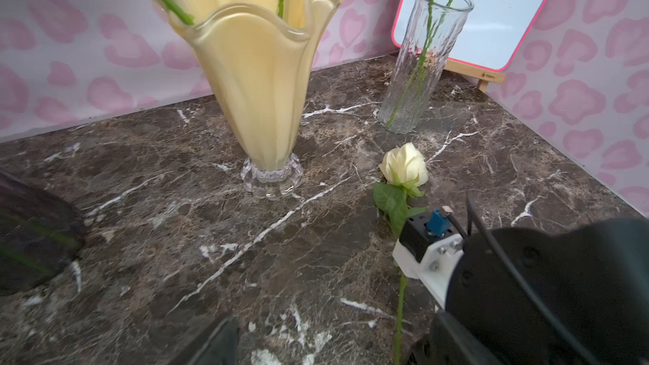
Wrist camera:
Test item: indicate whether the cream rose is located left or right of the gripper. -> Right.
What planar nudge makes the fingers point straight at the yellow vase? -> Left: 5.7 cm and up: 9.3 cm.
Give the depth of the cream rose relative to the camera. -> About 34.5 cm.
